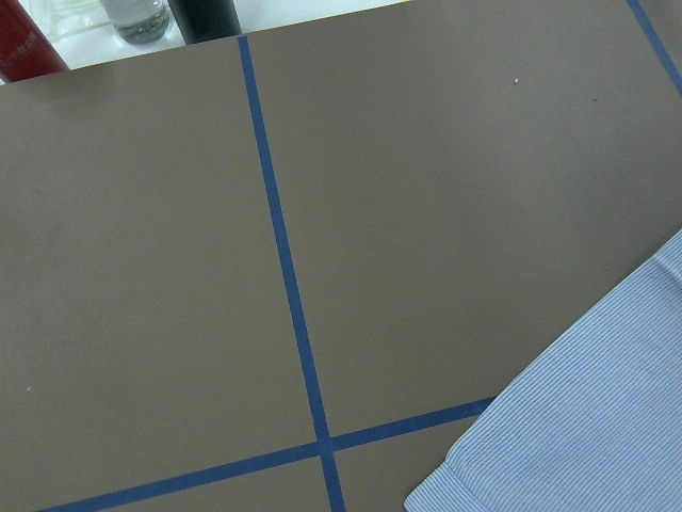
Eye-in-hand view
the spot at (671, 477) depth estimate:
35.2 cm.
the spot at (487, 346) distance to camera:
39.1 cm.
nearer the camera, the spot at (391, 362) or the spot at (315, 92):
The spot at (391, 362).
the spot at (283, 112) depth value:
46.9 cm.
